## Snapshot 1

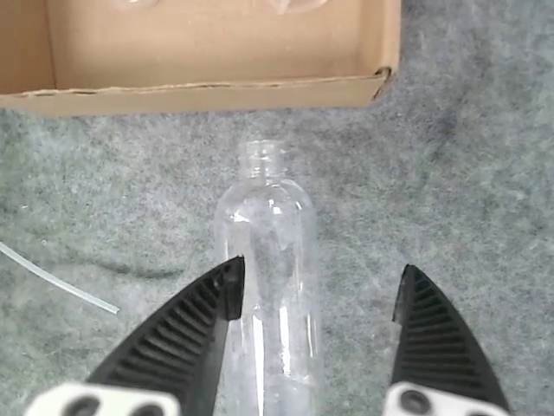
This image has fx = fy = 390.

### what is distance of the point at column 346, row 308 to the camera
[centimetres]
17.8 cm.

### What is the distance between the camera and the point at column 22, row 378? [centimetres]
19.6 cm.

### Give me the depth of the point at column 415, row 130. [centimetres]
17.0 cm.

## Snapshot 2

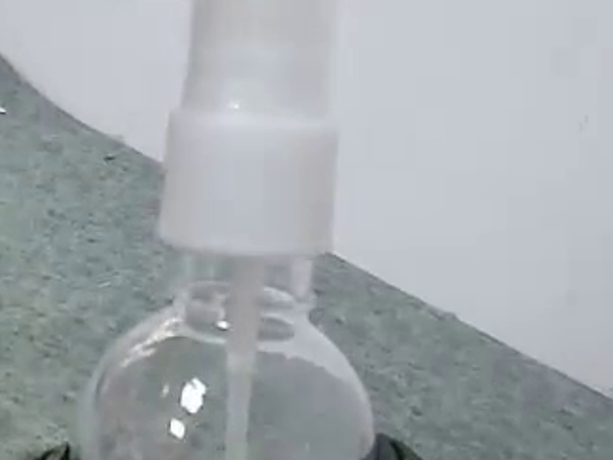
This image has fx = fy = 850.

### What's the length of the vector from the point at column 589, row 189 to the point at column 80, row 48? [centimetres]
38.4 cm.

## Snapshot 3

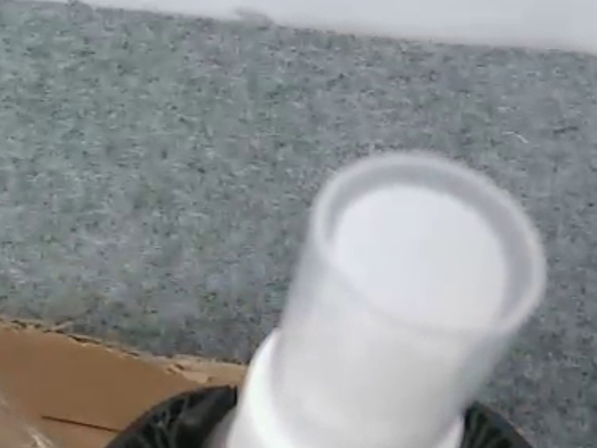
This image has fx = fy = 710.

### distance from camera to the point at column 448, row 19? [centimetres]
30.5 cm.

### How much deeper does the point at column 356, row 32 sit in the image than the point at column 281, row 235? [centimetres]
6.6 cm.

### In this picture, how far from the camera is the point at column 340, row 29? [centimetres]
31.3 cm.

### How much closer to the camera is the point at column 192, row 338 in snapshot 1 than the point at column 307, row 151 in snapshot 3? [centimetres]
17.6 cm.

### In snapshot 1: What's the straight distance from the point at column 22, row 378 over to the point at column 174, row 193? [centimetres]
12.4 cm.

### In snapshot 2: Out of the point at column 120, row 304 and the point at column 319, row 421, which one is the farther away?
The point at column 120, row 304.

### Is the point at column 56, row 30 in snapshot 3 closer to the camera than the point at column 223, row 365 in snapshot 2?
No.

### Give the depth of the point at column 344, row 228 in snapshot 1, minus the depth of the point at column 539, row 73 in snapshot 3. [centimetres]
-12.3 cm.

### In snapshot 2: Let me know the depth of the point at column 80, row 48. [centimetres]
64.1 cm.

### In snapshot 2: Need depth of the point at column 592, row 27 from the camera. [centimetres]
43.5 cm.

